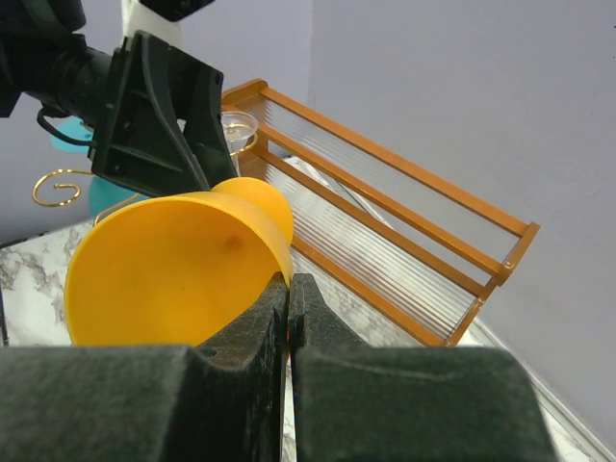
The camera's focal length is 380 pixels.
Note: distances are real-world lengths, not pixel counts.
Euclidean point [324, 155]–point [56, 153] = 526 millimeters
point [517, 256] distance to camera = 417 millimeters
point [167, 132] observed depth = 248 millimeters
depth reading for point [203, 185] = 257 millimeters
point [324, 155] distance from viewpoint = 601 millimeters
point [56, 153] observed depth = 720 millimeters
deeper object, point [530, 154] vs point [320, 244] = point [320, 244]
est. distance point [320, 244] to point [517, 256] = 413 millimeters
